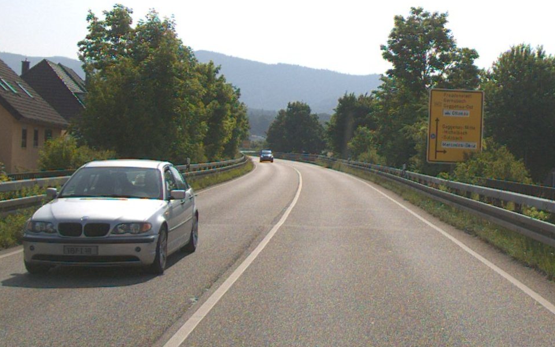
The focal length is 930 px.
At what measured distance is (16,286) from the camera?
447 inches

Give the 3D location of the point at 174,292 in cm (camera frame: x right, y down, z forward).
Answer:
(-117, 129, 1085)

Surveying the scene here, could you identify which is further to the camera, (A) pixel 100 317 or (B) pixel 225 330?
(A) pixel 100 317

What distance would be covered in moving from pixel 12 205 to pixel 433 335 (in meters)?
10.5

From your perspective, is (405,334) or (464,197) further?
(464,197)

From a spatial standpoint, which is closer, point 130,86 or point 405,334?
point 405,334

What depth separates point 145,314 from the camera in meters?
9.14

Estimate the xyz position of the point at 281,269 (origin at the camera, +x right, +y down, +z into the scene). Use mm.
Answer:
(61, 1245, 12709)

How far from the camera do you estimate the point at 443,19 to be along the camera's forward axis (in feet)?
190

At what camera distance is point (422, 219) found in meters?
23.5

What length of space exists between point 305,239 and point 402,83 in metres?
42.6

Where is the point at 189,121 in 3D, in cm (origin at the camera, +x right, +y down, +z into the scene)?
(-410, -233, 4431)

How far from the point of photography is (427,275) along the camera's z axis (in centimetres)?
1218

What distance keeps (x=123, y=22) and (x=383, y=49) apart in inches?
943

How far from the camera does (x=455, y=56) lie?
59.4 m

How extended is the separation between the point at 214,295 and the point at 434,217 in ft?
48.3

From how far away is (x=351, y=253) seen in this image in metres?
14.8

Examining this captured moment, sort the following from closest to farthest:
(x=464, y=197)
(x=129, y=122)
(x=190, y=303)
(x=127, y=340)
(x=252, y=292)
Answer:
(x=127, y=340) → (x=190, y=303) → (x=252, y=292) → (x=464, y=197) → (x=129, y=122)

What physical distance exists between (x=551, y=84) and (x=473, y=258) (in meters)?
56.8

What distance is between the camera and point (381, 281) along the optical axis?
37.7ft

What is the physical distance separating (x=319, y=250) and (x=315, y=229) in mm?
4029

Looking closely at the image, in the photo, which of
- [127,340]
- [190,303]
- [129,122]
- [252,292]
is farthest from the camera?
[129,122]

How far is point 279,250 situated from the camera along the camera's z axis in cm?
1552
